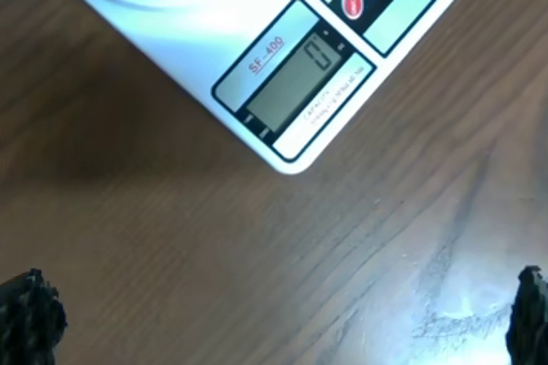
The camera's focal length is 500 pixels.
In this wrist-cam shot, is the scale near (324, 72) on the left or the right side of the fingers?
Confirmed: right.

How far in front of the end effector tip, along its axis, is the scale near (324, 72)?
17.1 centimetres.

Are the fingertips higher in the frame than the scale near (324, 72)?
No.

